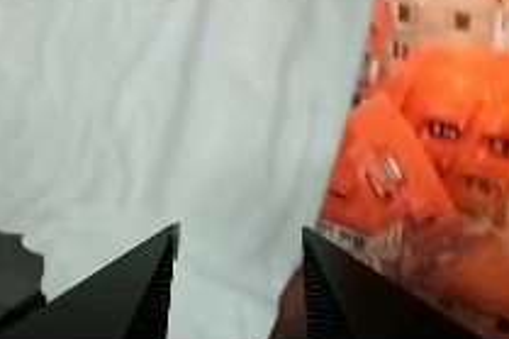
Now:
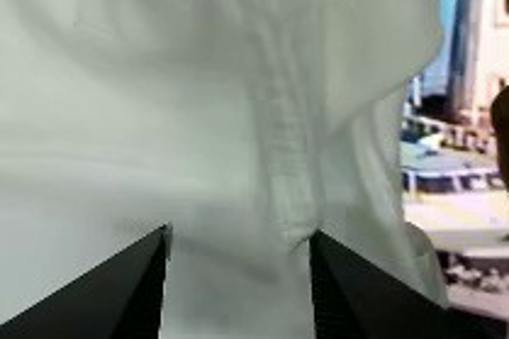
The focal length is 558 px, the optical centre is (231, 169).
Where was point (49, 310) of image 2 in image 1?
on the gripper
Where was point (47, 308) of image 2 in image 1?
on the gripper
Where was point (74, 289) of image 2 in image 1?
on the gripper
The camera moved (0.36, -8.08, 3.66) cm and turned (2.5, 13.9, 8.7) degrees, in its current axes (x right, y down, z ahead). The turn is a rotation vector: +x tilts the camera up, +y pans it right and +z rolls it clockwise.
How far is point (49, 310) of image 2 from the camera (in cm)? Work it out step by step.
In image 1: it moves with the camera, so can't triangulate
Estimated depth ≈ 14.6 cm
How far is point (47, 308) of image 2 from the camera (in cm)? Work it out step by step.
In image 1: it moves with the camera, so can't triangulate
Estimated depth ≈ 14.7 cm
